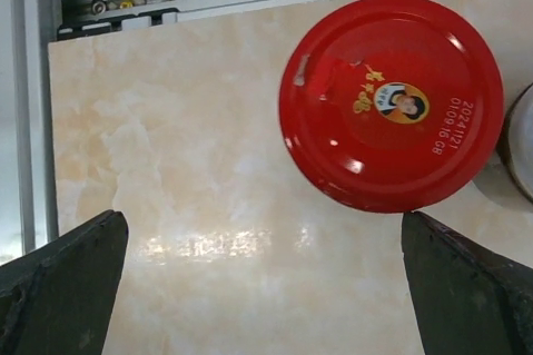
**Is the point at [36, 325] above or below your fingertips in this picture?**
Below.

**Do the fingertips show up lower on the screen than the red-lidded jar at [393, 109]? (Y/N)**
Y.

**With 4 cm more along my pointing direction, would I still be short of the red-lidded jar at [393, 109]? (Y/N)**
N.

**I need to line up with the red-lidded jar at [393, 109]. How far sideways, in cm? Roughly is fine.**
Right by 4 cm.

